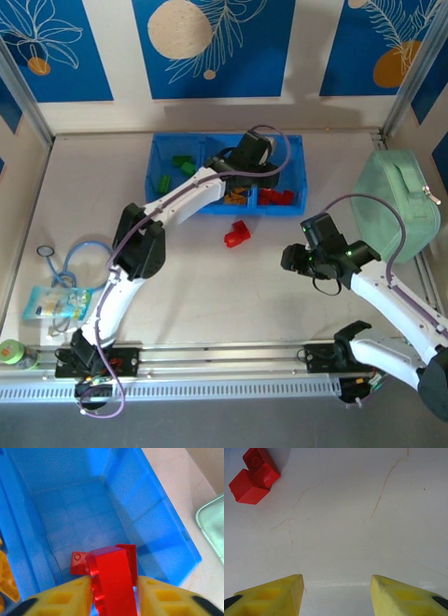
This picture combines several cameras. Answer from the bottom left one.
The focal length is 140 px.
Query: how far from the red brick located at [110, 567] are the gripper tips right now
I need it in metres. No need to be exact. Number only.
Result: 0.02
